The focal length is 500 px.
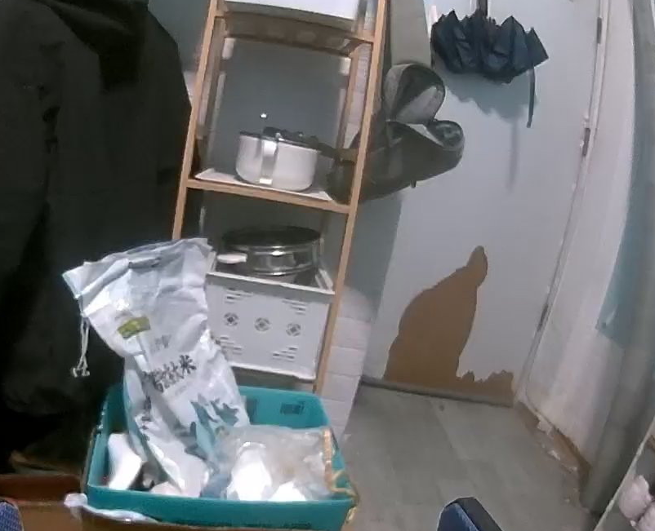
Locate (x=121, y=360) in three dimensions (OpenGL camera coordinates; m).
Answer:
(-0.311, -0.139, -0.708)

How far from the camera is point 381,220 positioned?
3.915 ft

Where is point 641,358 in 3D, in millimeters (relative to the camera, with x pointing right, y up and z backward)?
(953, -219, -1282)

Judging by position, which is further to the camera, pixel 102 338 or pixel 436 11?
pixel 436 11

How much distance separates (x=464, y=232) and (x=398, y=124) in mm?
922

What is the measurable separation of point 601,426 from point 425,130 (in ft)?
4.173

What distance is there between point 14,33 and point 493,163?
150.6cm

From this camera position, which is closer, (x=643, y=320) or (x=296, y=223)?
(x=296, y=223)

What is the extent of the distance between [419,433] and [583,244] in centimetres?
93.0

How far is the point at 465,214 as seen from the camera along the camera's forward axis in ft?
5.650

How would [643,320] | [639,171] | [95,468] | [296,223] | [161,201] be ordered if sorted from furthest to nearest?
[639,171], [643,320], [296,223], [161,201], [95,468]

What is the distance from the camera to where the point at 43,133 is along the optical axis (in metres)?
0.607

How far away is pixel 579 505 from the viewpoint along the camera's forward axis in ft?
4.355

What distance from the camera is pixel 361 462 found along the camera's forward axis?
1.338 metres

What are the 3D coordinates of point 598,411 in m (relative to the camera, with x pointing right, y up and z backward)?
(0.979, -0.453, -1.547)

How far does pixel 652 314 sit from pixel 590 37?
1053 mm

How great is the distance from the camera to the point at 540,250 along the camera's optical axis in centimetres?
178.8

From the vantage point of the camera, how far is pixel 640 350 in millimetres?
1288

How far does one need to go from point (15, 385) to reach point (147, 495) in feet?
1.032

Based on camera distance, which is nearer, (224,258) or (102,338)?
(102,338)

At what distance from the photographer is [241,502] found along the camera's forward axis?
0.565 meters

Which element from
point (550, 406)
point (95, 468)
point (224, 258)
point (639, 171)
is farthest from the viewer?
point (550, 406)

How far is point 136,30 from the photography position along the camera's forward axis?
29.79 inches
